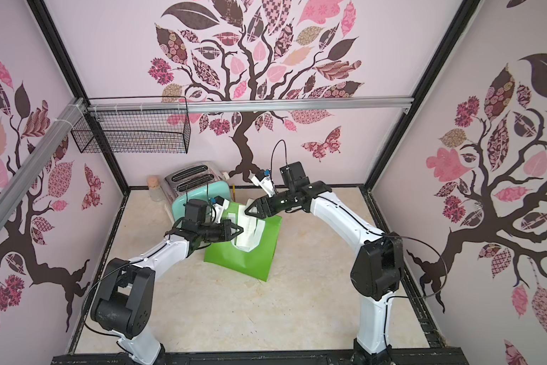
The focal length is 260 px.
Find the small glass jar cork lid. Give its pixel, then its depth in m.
(154, 181), 1.105 m
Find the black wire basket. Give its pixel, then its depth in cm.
(95, 131), 97.8 cm
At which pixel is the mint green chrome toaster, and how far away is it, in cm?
(204, 180), 100.4 cm
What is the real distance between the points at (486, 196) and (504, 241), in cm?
12.4
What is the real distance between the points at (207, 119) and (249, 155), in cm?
25.3
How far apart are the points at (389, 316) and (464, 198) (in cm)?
45.4
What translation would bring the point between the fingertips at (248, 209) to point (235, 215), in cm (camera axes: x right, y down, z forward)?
-4.3, 1.9, 0.0
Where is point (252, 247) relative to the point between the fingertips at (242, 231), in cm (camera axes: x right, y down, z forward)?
3.3, 5.2, -1.3
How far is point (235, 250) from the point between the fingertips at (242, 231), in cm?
6.9
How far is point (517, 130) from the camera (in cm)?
61.4
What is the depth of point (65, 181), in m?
0.852
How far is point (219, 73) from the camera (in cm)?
87.3
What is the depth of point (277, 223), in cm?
83.3
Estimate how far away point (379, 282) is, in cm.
53.2
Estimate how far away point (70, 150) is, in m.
0.849
